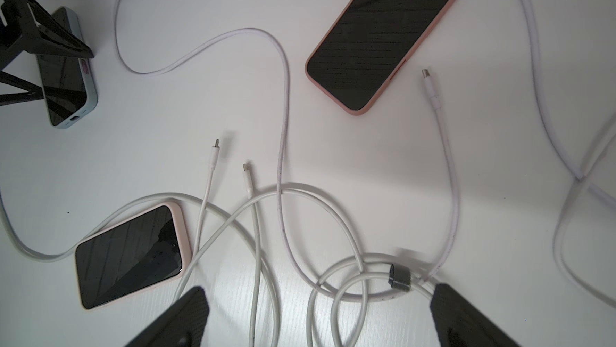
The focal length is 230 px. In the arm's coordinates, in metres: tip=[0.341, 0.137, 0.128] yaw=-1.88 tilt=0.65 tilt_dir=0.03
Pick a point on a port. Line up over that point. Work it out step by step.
Port: at (74, 118)
Where the gripper would land: (355, 250)
Gap right in the picture ≈ -0.369 m
Gap up in the picture ≈ 0.138 m
Picture right, in the arm's axes = (cos(yaw), sin(yaw)) = (cos(-1.88), sin(-1.88)) = (-0.304, -0.953)
Picture up, in the arm's axes = (-sin(yaw), cos(yaw)) = (0.953, -0.304)
Move = gap right · picture right + gap up · picture up = -0.369 · (-0.304, -0.953) + 0.138 · (0.953, -0.304) = (0.244, 0.310) m
Target = tip + move = (0.341, 0.137) + (0.244, 0.310) = (0.585, 0.447) m
Length of the move = √(0.244² + 0.310²) = 0.395 m
Lined up before the move (within 0.02 m)? 0.395 ≥ 0.02, so no
